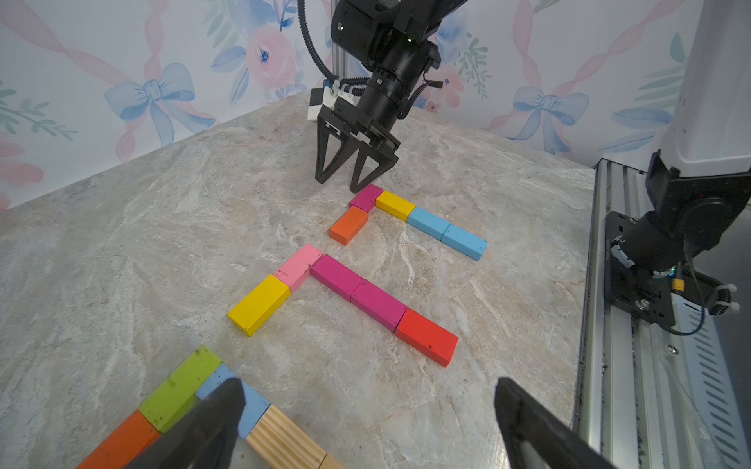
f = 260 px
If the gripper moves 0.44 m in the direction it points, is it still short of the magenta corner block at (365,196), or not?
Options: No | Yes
No

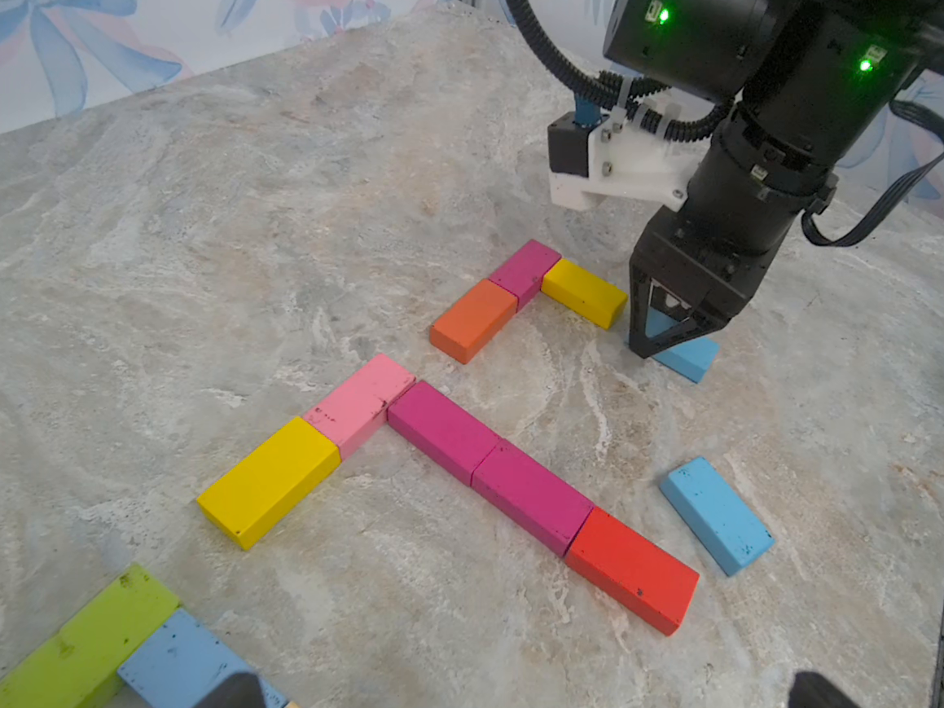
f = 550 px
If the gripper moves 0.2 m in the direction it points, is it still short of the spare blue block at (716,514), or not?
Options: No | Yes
No

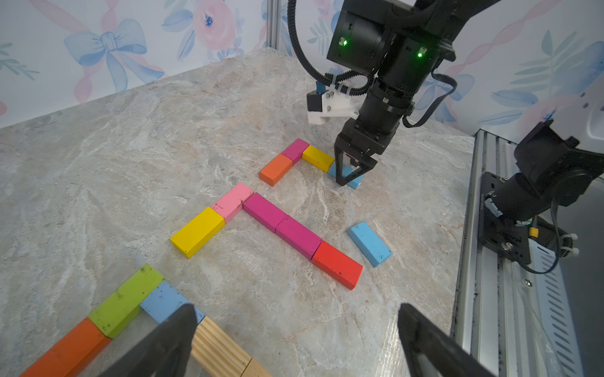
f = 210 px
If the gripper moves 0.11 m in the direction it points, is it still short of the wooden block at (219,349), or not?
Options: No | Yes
No

